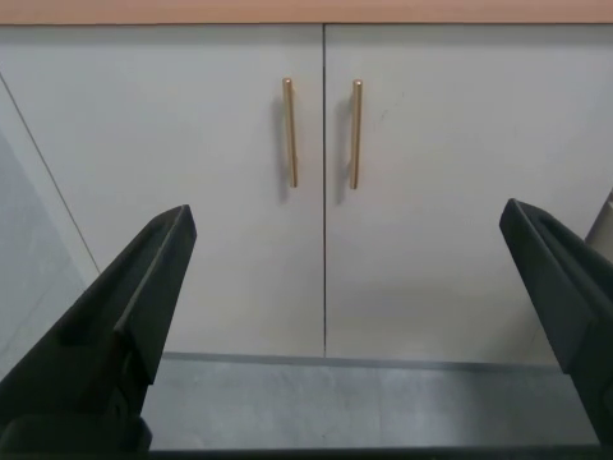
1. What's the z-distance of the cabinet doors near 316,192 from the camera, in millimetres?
Around 587 millimetres.
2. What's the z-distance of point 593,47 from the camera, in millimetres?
Around 432 millimetres.
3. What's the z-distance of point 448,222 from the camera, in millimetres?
Around 604 millimetres.
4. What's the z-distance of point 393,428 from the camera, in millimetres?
Around 841 millimetres.
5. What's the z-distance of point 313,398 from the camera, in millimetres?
Around 901 millimetres.
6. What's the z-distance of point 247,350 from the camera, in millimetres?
Around 855 millimetres.
